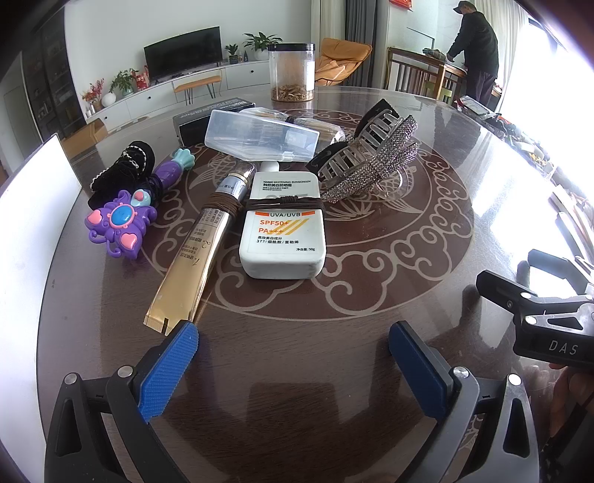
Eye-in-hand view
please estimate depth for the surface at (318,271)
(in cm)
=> About 12.7 cm
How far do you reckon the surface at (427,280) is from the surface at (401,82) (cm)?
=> About 247.1 cm
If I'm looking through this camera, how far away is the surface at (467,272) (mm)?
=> About 134 mm
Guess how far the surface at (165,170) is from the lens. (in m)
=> About 0.171 m
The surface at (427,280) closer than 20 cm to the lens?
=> Yes
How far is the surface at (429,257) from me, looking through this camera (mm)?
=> About 143 mm
